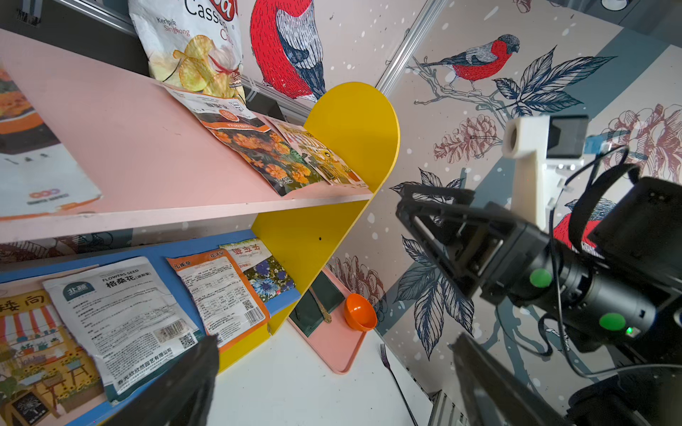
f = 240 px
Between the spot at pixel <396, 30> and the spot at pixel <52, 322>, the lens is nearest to the spot at pixel <52, 322>.
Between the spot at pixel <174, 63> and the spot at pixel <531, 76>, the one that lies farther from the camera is the spot at pixel <531, 76>.
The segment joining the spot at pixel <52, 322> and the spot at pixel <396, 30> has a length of 0.902 m.
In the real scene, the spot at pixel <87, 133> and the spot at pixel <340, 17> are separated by 0.595 m, point to point.
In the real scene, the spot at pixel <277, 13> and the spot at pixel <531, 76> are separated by 0.628 m, point to point.
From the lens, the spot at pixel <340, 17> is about 0.574 m away.
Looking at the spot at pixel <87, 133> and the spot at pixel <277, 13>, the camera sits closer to the spot at pixel <87, 133>.
